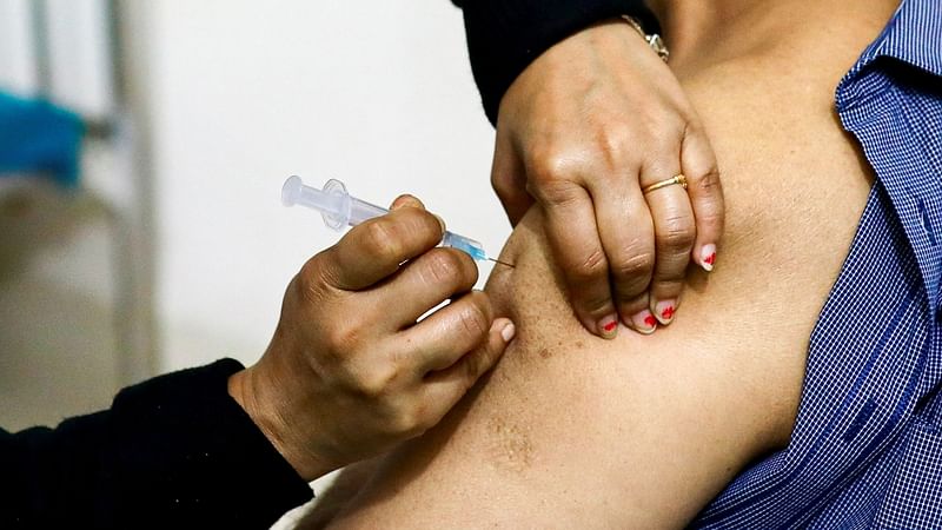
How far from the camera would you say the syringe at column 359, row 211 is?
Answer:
67.3 cm
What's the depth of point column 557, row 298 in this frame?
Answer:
67.0 cm
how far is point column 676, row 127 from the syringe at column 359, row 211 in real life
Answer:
14.1 cm
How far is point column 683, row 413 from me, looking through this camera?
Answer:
64.2 cm
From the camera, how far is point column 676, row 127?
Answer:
64.6 cm
